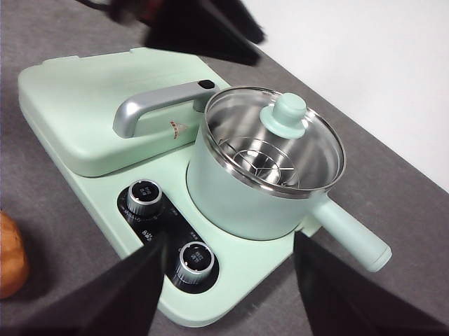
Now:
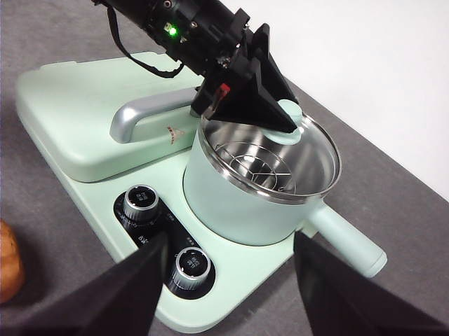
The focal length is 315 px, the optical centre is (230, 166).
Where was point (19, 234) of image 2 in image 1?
[23, 229]
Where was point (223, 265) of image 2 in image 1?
[227, 260]
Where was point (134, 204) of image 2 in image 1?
[137, 199]
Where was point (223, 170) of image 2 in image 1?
[227, 164]
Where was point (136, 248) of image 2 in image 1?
[140, 243]
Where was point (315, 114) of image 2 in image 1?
[319, 108]
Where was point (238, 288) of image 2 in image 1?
[242, 282]
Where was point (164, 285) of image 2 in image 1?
[168, 280]
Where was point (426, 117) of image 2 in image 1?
[431, 112]
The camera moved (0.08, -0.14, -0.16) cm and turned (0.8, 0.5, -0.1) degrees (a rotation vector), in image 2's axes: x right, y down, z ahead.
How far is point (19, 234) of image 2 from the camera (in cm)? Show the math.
Same point in image 1: (23, 229)
Lens distortion: small
With the camera's turn undone = (23, 229) rotated by (-0.8, -0.5, 0.1) degrees = (18, 234)
Shift in x = 18 − 19 = -1 px, too small to triangulate
Depth ≈ 32.9 cm
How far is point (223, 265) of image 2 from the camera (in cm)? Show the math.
Same point in image 1: (227, 260)
Lens distortion: small
With the camera's turn undone = (227, 260) rotated by (-0.8, -0.5, 0.1) degrees = (224, 265)
Shift in x = 224 − 223 = 1 px, too small to triangulate
Depth ≈ 31.7 cm
